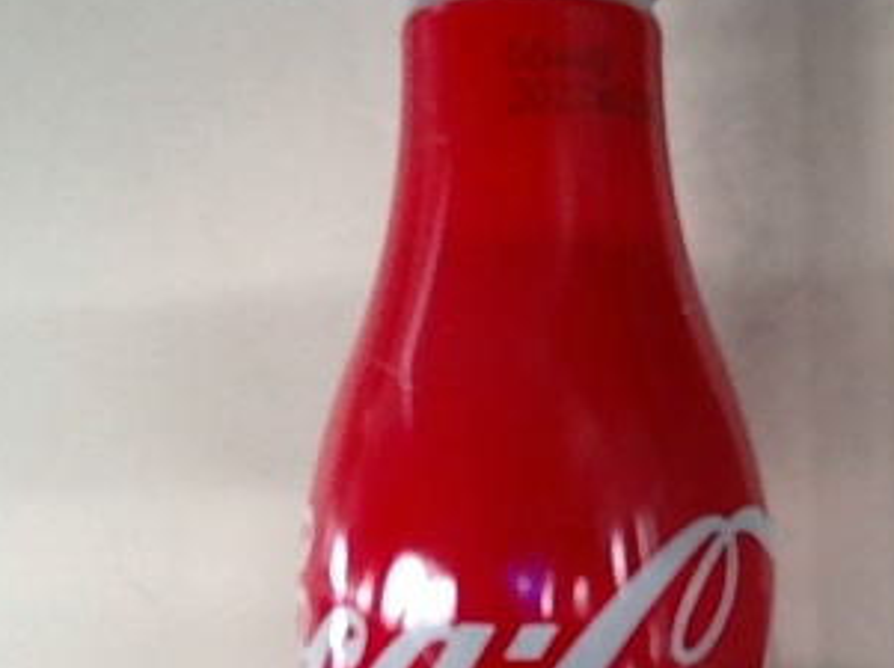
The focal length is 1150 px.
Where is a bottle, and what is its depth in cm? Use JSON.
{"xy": [539, 568], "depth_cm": 10.4}
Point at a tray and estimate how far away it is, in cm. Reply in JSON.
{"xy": [25, 102], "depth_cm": 20.1}
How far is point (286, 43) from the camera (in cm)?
18.6
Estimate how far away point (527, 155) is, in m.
0.11
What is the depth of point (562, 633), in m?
0.10
